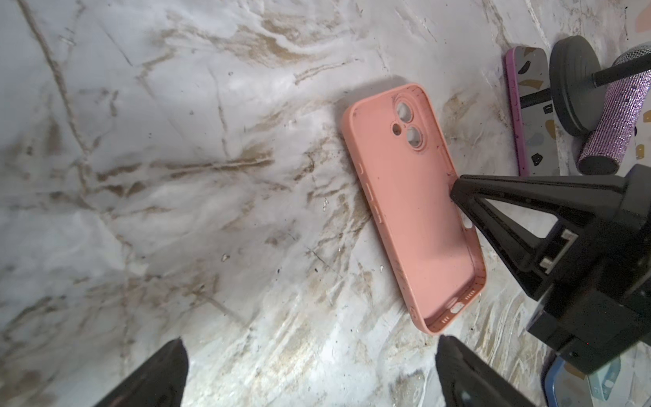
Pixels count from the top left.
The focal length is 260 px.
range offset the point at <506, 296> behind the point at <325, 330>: 100 mm
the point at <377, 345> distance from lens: 177 mm
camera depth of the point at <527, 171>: 274 mm
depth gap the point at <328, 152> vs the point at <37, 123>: 67 mm
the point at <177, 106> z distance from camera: 124 mm
